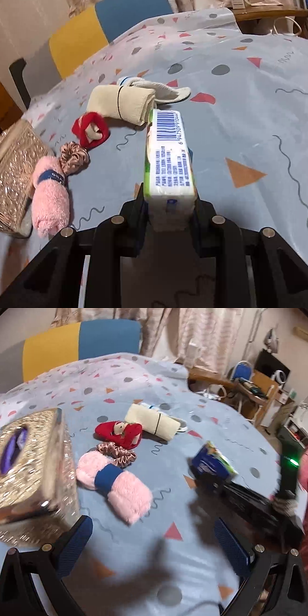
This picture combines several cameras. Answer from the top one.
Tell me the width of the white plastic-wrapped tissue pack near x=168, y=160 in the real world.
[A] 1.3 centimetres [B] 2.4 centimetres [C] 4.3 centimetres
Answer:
[B] 2.4 centimetres
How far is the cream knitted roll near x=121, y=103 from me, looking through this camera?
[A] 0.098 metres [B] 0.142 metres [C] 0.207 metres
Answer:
[C] 0.207 metres
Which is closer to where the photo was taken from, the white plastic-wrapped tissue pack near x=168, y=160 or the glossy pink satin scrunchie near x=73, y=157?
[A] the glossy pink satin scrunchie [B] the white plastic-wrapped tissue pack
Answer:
[B] the white plastic-wrapped tissue pack
